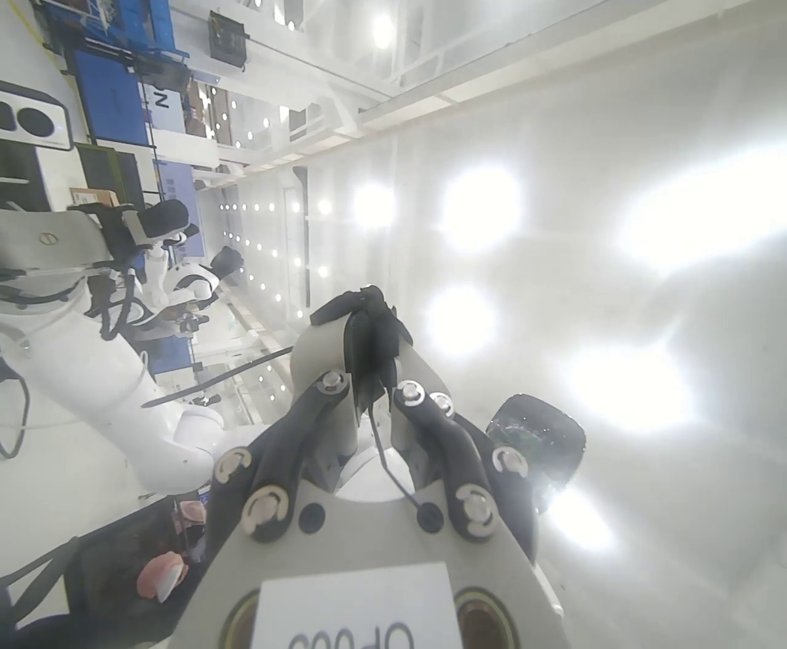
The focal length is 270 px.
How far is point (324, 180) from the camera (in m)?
5.771
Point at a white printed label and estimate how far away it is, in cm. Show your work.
Location: (403, 607)
Endpoints: (258, 605), (454, 605)
Size in the image = 454 − 258 = 196 px
Actual size ≈ 3.5 cm
Depth = focal length × actual size ÷ size in the image = 270 × 3.5 ÷ 196 = 4.8 cm
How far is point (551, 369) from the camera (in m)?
3.537
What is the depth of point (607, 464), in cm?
330.8
